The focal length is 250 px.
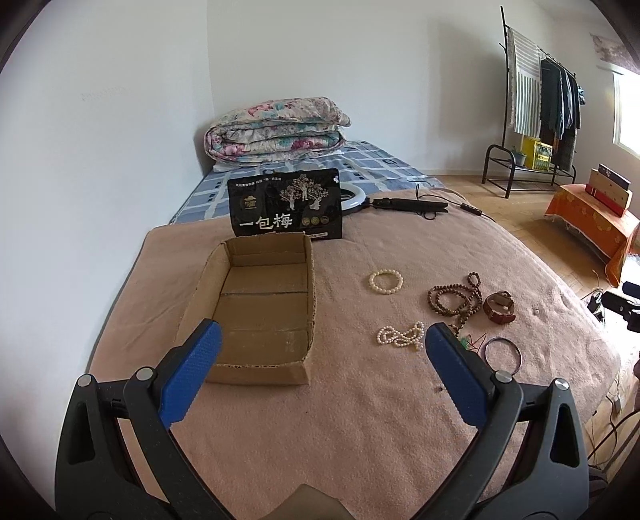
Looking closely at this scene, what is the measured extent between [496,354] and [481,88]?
7.586 ft

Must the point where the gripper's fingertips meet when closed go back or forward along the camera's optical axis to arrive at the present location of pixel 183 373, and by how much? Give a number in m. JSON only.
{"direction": "back", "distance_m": 0.056}

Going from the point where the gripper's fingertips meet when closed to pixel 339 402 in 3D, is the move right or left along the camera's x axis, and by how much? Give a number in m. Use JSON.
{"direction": "right", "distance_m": 0.022}

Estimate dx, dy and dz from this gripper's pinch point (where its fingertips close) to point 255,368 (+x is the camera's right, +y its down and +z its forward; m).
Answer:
(-0.067, 0.084, 0.096)

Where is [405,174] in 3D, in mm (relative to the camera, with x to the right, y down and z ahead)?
(357, -330, 967)

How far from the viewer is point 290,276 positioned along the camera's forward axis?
434 mm

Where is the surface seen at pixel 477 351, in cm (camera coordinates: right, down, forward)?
(22.0, 13.9, 27.7)

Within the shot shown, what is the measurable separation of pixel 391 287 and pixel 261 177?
1.081ft

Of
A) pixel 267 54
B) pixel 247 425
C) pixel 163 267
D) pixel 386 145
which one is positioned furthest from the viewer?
pixel 386 145

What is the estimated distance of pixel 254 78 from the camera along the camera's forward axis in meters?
1.275

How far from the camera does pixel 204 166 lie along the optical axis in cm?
116.0

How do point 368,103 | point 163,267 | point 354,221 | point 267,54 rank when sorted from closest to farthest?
point 163,267 < point 354,221 < point 267,54 < point 368,103

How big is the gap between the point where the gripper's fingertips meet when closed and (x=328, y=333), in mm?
217

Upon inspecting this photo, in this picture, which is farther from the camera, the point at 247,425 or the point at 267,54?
the point at 267,54

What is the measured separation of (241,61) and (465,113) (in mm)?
1815

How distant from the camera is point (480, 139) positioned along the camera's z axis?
175.2 cm

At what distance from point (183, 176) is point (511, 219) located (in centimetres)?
185.1

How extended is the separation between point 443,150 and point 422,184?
1.321 metres

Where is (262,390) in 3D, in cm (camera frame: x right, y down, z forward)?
(-7.2, 16.9, 26.3)

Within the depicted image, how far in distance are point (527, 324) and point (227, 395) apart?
46.8 centimetres

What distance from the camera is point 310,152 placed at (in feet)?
3.937

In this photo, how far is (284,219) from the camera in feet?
1.665

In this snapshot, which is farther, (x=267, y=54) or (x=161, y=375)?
(x=267, y=54)

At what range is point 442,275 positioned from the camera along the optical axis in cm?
41.3

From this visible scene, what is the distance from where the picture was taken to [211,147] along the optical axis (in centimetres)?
104.0

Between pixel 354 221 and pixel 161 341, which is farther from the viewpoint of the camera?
pixel 354 221

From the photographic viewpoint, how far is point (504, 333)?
0.293 m
